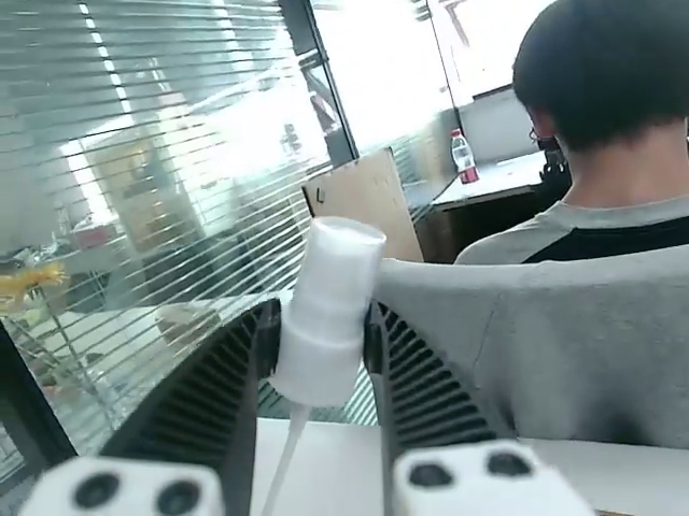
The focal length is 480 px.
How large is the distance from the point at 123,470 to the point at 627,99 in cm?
54.3

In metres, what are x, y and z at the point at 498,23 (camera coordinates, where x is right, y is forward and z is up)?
(0.698, 2.325, 1.123)

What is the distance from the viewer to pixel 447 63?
247.2cm

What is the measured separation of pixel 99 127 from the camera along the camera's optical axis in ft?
2.775

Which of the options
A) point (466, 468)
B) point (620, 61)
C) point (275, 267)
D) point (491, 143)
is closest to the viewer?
point (466, 468)

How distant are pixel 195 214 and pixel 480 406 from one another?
95.5 cm

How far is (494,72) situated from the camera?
2.396 metres

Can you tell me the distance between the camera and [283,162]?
1229 millimetres

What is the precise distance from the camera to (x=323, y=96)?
1459 millimetres

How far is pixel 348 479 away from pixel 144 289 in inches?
19.69

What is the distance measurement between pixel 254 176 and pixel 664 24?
0.860 meters

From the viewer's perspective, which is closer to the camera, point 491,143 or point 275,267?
point 275,267

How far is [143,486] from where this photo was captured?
0.071 m

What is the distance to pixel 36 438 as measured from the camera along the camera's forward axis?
2.206 ft

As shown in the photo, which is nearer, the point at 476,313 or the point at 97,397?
the point at 476,313

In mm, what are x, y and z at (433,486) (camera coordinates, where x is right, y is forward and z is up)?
(12, 73, -34)

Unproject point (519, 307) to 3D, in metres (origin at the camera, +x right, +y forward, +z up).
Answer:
(0.174, 0.508, -0.052)

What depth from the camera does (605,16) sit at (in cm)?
47.0

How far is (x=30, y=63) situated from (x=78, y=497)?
91.5 cm

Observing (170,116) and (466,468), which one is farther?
(170,116)

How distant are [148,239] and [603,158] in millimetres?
738

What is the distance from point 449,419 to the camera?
9.2 cm

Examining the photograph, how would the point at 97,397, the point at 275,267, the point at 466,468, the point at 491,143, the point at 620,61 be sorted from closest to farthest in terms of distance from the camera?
the point at 466,468, the point at 620,61, the point at 97,397, the point at 275,267, the point at 491,143
